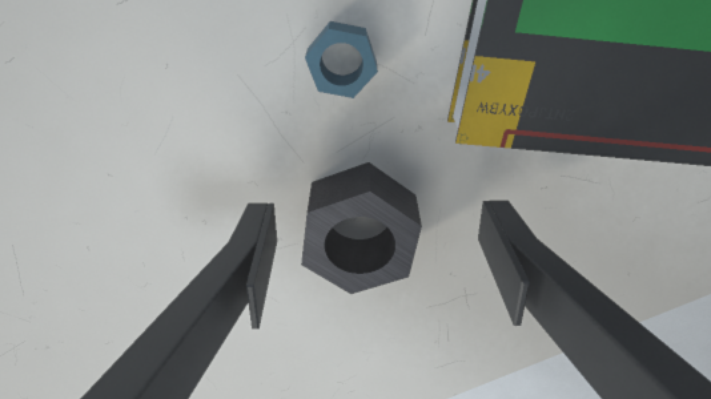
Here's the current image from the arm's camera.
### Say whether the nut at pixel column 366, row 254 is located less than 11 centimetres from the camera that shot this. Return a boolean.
False

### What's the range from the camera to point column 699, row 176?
18.4 centimetres.

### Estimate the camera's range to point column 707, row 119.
15.3 centimetres.

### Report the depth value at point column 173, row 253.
20.3 centimetres.

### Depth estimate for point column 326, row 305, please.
21.8 centimetres.

